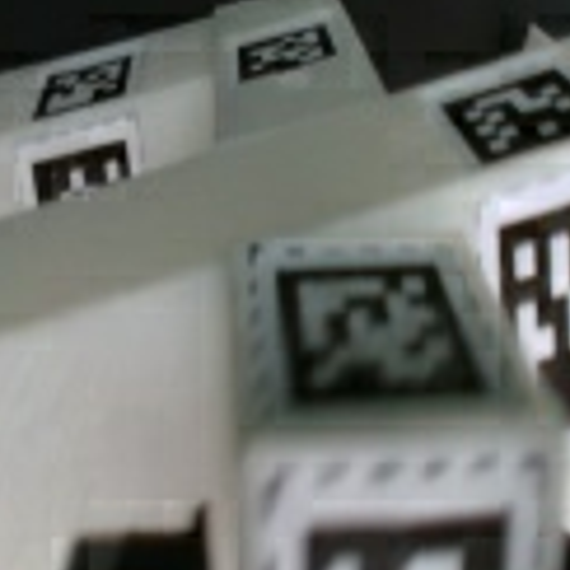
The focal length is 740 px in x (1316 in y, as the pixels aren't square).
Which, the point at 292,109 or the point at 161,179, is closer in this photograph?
the point at 161,179

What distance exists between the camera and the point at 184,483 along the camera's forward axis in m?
0.10

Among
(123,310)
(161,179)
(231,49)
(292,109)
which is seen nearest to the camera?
(123,310)

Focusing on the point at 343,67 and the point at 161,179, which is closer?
the point at 161,179

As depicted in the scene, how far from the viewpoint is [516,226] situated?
0.321 feet

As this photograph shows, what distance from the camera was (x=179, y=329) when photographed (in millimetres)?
94

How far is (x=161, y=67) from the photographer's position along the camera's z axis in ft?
0.56

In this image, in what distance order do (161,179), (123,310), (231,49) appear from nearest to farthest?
(123,310), (161,179), (231,49)

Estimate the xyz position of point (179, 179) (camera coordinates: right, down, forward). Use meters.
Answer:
(-0.016, -0.009, 0.112)

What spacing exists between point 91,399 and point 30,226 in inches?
0.95

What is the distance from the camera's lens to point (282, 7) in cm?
17.5

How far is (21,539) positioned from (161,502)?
0.02 m

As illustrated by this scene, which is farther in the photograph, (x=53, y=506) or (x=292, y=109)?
(x=292, y=109)

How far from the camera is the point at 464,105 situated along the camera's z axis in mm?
113

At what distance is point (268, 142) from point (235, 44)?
2.12 inches

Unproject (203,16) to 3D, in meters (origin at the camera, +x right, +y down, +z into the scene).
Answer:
(-0.021, -0.039, 0.187)

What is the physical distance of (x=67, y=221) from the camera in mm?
110

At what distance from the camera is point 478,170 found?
0.10m

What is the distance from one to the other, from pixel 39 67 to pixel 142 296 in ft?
0.35

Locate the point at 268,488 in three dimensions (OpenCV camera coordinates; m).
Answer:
(-0.001, 0.009, 0.061)

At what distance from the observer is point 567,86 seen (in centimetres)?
11.0

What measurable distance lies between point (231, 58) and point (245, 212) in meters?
0.06
